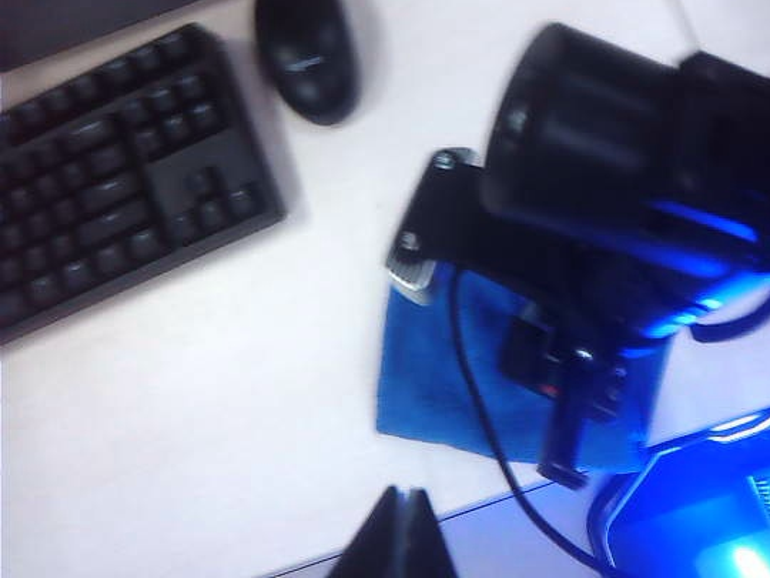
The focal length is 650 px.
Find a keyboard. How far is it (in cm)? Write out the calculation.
Location: (134, 170)
Edges: (61, 84), (147, 277)
Span in the image = sqrt((147 - 61)**2 + (277 - 84)**2) = 211 px
Real span ~ 13.4 cm
Distance = focal length * real span / span in the image = 650 * 13.4 / 211 = 41.3 cm
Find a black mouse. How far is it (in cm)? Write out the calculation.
Location: (303, 32)
Edges: (261, 59), (350, 34)
Span in the image = sqrt((350 - 261)**2 + (59 - 34)**2) = 92 px
Real span ~ 5.8 cm
Distance = focal length * real span / span in the image = 650 * 5.8 / 92 = 41.0 cm
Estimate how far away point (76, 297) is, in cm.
41.2
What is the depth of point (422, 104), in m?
0.42
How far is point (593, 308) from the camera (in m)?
0.27
